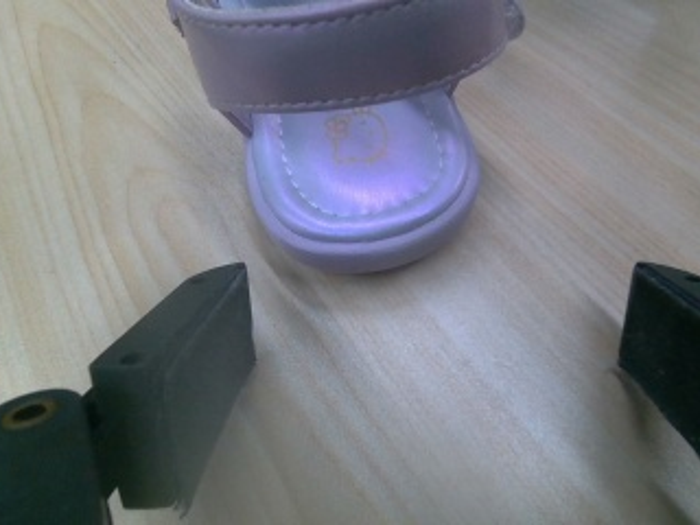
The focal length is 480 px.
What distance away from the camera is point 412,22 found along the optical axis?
0.07m

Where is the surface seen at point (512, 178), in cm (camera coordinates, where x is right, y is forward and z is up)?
(4.3, 12.3, 2.2)

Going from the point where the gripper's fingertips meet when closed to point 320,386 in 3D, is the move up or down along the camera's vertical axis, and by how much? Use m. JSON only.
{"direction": "down", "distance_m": 0.020}

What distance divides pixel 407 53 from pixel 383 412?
0.222 ft

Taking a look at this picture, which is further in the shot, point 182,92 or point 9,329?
point 182,92

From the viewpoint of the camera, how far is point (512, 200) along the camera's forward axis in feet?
0.39

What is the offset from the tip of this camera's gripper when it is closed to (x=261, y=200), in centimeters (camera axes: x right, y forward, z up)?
(-4.0, 0.0, 2.1)

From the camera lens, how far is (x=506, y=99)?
13.7cm

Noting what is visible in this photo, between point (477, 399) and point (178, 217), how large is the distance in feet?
0.28

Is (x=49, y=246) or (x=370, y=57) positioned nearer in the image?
(x=370, y=57)

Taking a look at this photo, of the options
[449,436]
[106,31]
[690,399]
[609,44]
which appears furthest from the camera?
[106,31]

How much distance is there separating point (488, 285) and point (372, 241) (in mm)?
31

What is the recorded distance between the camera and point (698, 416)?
0.07 meters

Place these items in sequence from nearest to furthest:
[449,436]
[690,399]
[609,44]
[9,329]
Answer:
[690,399] < [449,436] < [9,329] < [609,44]

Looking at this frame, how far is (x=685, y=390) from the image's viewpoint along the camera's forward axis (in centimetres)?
6.9

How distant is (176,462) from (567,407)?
7.3cm

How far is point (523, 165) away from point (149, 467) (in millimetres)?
109

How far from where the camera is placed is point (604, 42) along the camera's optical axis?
0.14m

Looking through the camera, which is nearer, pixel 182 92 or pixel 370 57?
pixel 370 57

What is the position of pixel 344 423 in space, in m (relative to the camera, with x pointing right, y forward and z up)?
(-0.001, 0.097, -0.033)

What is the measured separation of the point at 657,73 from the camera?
0.14 m

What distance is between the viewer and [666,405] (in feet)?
0.24

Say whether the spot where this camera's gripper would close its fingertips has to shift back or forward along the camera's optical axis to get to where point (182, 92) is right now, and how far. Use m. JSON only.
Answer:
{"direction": "forward", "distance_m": 0.039}

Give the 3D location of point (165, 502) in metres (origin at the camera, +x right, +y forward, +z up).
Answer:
(-0.024, 0.065, -0.032)

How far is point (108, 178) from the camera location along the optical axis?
0.14 meters

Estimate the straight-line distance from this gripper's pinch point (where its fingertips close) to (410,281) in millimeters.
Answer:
6

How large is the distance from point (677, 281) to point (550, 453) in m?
0.04
